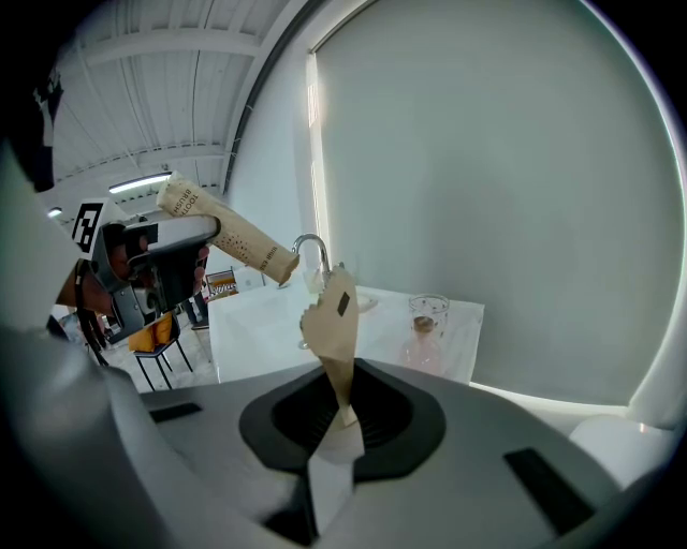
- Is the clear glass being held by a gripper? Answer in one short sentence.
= No, the clear glass is standing on the table.
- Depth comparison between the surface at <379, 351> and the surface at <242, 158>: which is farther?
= surface at <242, 158>
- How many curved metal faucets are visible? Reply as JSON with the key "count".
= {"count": 1}
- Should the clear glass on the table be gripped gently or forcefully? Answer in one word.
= Gently
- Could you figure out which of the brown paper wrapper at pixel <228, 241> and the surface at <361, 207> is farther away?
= surface at <361, 207>
